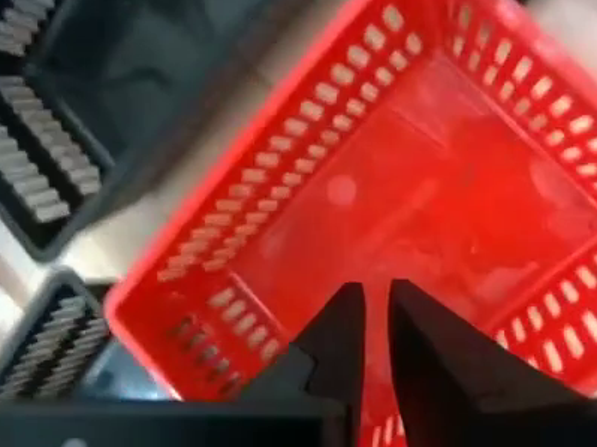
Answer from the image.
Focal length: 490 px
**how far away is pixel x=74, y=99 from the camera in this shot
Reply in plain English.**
Depth: 24.1 cm.

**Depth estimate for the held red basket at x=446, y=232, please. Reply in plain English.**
Roughly 18.0 cm.

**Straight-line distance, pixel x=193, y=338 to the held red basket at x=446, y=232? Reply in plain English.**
It's about 10.3 cm.

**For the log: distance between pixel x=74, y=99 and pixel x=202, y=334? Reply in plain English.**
About 13.6 cm apart.

